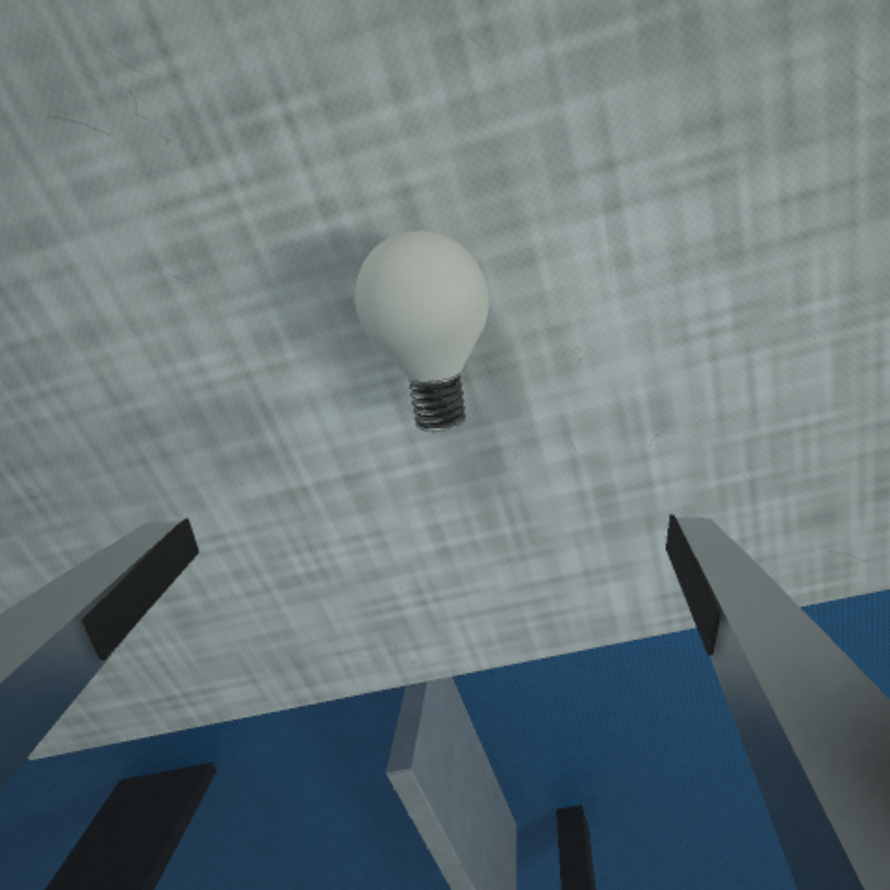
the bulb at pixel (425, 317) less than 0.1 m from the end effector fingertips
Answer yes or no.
yes

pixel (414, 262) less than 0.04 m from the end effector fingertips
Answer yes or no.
no

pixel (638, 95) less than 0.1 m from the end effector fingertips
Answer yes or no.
no

